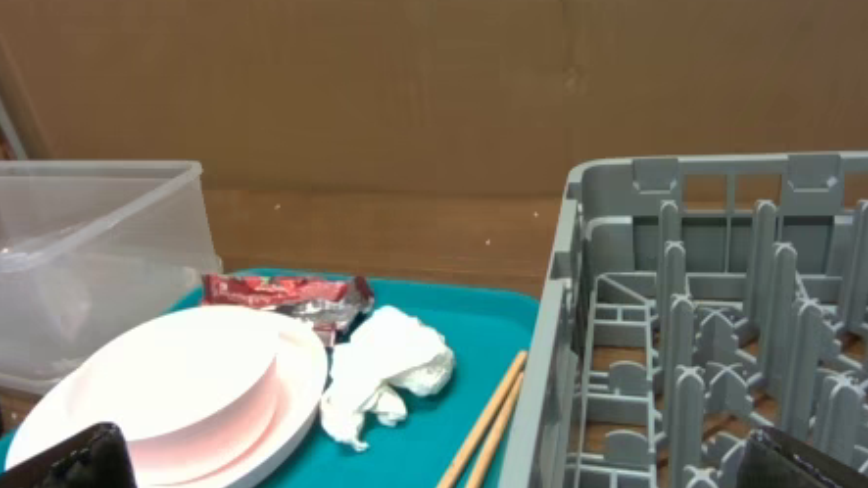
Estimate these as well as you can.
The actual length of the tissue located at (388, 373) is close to 85 mm.
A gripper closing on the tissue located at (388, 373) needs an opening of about 57 mm.
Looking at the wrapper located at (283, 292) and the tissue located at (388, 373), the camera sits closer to the tissue.
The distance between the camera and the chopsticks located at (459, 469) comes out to 327 mm.
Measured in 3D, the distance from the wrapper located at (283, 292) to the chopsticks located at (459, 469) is 209 mm.
